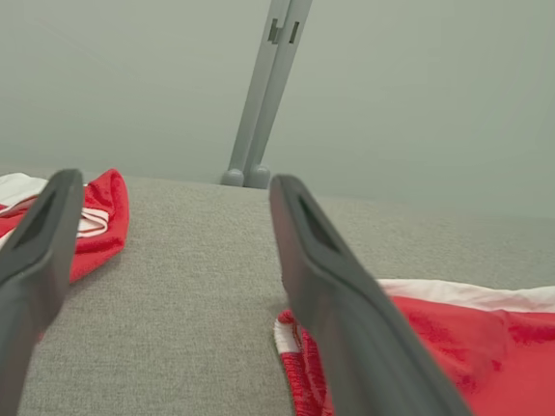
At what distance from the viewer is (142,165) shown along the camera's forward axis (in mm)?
727

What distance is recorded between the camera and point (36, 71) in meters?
0.587

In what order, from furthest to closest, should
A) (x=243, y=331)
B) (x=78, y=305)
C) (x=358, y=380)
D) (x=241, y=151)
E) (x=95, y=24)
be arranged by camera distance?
(x=241, y=151), (x=95, y=24), (x=243, y=331), (x=78, y=305), (x=358, y=380)

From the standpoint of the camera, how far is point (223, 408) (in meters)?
0.257

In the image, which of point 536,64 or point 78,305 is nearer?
point 78,305

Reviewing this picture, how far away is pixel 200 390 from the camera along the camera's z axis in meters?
0.260

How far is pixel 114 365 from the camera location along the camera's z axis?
251mm

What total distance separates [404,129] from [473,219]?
33.6 cm

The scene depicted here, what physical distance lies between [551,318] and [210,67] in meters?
0.503

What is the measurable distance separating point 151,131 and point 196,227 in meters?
0.362

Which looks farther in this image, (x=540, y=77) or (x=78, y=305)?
(x=540, y=77)

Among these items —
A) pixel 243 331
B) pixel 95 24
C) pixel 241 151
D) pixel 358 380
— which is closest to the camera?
pixel 358 380

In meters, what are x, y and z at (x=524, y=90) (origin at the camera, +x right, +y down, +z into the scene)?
(0.436, -0.215, 0.945)

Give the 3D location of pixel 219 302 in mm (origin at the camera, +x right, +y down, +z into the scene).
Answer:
(-39, 63, 320)

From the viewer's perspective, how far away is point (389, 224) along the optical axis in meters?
0.511

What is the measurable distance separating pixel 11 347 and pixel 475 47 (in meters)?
0.918

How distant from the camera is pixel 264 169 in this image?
82.9 centimetres

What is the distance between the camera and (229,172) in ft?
2.595

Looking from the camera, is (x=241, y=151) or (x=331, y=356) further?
(x=241, y=151)

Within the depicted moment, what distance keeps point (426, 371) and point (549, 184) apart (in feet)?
3.828

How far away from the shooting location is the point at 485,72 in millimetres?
891

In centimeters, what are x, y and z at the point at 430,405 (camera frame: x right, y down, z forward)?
(1.8, 2.4, 6.5)

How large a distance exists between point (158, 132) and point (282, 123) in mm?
210
